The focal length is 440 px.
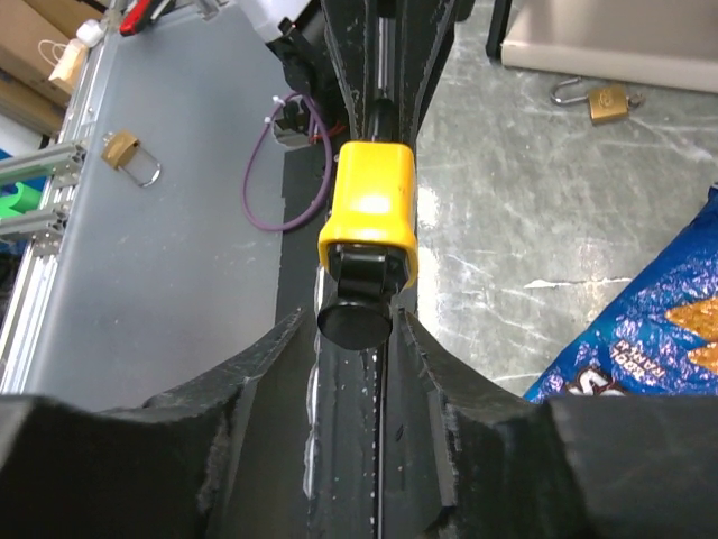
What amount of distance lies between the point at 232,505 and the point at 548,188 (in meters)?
0.429

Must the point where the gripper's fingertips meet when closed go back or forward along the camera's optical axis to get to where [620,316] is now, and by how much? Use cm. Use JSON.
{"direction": "forward", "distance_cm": 19.8}

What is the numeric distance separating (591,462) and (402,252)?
9.3 centimetres

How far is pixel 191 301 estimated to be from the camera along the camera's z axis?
20.97 inches

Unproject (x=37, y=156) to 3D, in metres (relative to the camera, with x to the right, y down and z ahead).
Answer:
(-0.538, -0.180, 0.712)

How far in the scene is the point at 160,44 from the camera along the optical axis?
73.7 cm

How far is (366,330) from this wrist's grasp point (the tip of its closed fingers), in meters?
0.022

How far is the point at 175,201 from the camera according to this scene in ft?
1.968

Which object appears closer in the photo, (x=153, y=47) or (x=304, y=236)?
(x=304, y=236)

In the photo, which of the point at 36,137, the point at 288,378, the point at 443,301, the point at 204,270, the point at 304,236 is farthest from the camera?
the point at 36,137

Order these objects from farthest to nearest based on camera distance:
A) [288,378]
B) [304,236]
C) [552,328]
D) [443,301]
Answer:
[304,236] → [443,301] → [552,328] → [288,378]

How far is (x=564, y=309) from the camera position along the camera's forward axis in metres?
0.389

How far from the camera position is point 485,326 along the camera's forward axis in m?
0.409

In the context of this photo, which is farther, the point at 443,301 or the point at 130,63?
the point at 130,63

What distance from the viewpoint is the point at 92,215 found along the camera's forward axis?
0.653 m

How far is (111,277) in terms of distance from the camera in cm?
59.4

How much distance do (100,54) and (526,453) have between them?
0.984 metres

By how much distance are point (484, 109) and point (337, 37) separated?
387 mm

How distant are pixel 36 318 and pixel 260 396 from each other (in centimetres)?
70.5

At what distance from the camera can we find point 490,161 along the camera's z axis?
1.517 ft

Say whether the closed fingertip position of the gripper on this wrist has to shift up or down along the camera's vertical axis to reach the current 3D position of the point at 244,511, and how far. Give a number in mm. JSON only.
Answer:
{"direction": "down", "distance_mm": 24}

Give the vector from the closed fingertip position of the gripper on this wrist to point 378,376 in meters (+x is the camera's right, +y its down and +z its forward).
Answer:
(0.016, 0.088, 0.279)

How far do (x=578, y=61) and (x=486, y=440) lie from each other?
19.79 inches

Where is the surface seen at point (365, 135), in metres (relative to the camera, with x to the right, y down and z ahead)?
(-0.001, -0.044, 0.147)

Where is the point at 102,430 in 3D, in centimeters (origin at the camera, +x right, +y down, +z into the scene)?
(-2.5, 1.5, 4.1)

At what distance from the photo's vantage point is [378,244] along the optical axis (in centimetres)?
12.0

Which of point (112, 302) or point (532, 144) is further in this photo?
point (112, 302)
